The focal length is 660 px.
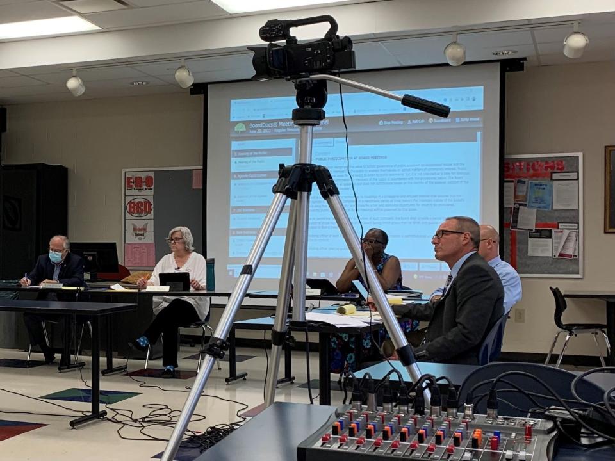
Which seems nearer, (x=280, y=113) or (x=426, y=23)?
(x=426, y=23)

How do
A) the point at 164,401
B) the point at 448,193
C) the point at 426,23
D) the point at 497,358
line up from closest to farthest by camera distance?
1. the point at 497,358
2. the point at 164,401
3. the point at 426,23
4. the point at 448,193

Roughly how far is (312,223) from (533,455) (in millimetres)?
5763

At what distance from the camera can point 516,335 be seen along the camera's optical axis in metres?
6.17

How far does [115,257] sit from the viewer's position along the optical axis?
6.12m

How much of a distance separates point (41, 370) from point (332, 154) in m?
3.26

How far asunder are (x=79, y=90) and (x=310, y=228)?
2.58 meters

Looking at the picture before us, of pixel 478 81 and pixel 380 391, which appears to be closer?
pixel 380 391

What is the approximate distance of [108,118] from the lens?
25.4 ft

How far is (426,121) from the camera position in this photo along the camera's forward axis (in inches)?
244

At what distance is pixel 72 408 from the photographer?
4.16m

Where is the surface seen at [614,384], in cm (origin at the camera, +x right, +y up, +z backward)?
(65, -33, -140)

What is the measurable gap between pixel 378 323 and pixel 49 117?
636 cm

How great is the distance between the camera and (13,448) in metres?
3.28

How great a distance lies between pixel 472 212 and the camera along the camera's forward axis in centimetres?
598

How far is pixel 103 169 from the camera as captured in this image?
25.4 feet

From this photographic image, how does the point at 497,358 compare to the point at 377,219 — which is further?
the point at 377,219

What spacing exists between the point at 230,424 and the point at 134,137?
473 cm

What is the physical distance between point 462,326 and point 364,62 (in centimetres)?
392

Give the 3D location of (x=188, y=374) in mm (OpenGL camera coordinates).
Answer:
(-956, -1162, -5344)

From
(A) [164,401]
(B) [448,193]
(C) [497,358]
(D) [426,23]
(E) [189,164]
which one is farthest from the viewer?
(E) [189,164]

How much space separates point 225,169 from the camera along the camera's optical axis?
6.90m

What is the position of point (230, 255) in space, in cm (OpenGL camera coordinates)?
(-80, -26, -686)
